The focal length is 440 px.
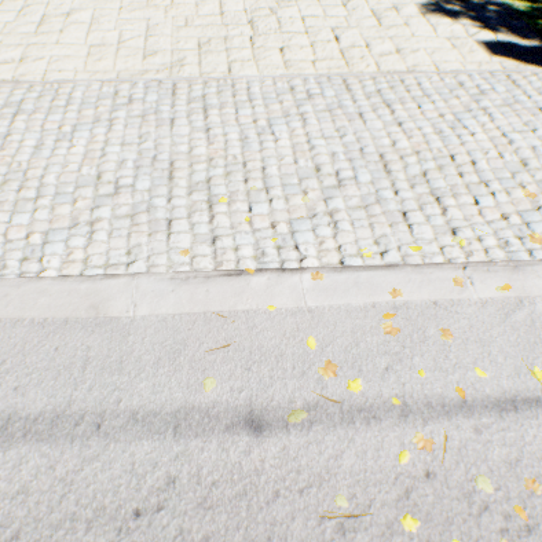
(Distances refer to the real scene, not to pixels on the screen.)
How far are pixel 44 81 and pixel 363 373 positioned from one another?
16.9ft

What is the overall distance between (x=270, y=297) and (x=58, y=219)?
6.64 feet

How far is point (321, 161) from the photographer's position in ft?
15.0

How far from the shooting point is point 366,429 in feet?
9.22

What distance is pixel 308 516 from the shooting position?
8.00ft

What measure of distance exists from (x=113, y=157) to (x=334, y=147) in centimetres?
227

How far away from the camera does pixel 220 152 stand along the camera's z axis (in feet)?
15.1

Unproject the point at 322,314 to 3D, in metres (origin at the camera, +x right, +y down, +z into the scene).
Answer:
(0.38, 0.34, 3.39)

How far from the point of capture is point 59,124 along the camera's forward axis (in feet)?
15.7

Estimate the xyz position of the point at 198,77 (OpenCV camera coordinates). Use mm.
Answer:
(-928, -2400, 5689)

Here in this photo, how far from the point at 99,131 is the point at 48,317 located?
2.43 meters

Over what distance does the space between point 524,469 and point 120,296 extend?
2.97 meters

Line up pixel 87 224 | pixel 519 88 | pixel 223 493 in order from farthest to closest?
pixel 519 88 → pixel 87 224 → pixel 223 493

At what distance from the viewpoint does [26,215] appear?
382 centimetres

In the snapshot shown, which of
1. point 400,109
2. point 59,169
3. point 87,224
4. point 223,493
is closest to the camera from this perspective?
point 223,493

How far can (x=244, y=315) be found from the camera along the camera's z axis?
3.32m

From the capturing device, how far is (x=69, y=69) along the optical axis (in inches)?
224

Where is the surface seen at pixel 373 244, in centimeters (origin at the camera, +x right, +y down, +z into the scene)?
(87, -21, 391)

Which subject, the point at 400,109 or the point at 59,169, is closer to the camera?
the point at 59,169

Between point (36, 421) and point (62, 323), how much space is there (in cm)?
76

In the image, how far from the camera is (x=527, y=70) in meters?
6.25

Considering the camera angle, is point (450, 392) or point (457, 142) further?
point (457, 142)
